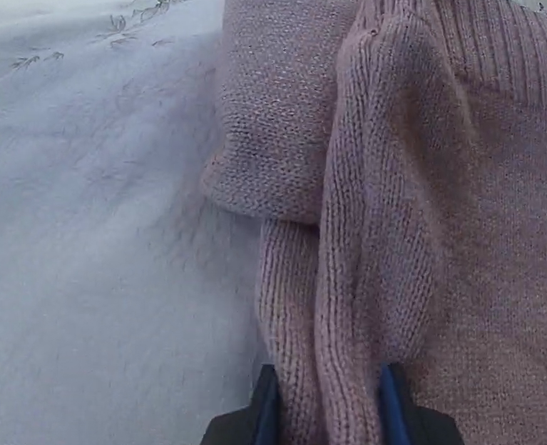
1. The spot at (289, 205) or the spot at (123, 413), farther from camera?
The spot at (289, 205), I'd say.
2. Estimate the distance between the camera and the spot at (384, 48).
Close to 13.2 cm.
3. The spot at (543, 36) or the spot at (227, 351): which one is farther away from the camera?
The spot at (543, 36) is farther.
4. Guess how far the spot at (389, 345) is from the lens.
Roughly 11.7 cm.
5. Estimate how far from the lens the spot at (364, 8) is.
Somewhere near 15.5 cm.
6. Not the pixel distance, the real one: how far is the spot at (289, 205) from the spot at (384, 48)?
Around 6.0 cm, point to point.
